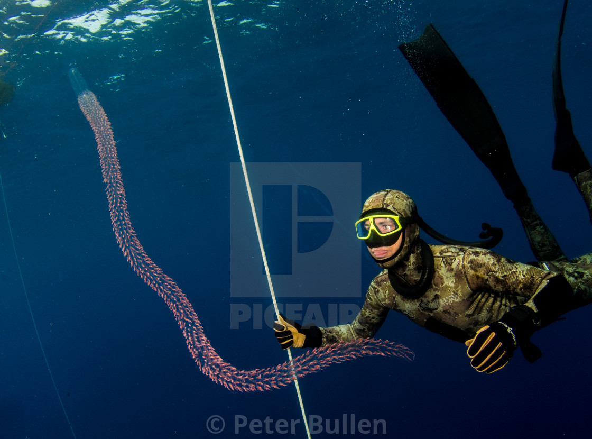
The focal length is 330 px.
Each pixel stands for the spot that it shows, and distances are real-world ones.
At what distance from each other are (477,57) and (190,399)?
24.2 metres

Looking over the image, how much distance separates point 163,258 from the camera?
76625mm

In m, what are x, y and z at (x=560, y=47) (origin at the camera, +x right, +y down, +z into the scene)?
(2.63, -1.71, 3.27)

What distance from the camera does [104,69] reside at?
12.4 metres

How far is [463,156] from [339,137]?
3012cm

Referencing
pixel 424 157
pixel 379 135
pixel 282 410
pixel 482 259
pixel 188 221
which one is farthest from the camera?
pixel 188 221

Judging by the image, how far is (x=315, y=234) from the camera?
6325 cm

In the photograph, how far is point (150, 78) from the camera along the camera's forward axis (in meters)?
13.6

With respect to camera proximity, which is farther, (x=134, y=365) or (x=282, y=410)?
(x=134, y=365)

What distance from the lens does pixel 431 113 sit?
2858 centimetres

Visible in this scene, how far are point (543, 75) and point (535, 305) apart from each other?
27.8 meters

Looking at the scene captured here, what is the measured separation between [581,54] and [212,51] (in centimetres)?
2255

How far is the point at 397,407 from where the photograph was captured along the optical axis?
1391 cm

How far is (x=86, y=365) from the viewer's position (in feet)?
106

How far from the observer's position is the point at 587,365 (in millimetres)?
14461

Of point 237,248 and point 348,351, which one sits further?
point 237,248

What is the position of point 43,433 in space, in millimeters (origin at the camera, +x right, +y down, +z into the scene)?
(-17479, 14807, 22797)

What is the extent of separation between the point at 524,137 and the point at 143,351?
5103 centimetres

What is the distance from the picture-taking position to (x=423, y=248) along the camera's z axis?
3.05 meters

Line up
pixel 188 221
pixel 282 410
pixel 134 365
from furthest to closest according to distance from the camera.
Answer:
pixel 188 221, pixel 134 365, pixel 282 410

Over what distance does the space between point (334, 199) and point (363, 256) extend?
10285mm

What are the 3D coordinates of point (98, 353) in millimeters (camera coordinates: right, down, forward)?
(-22247, 15039, 37094)

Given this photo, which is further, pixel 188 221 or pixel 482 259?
pixel 188 221
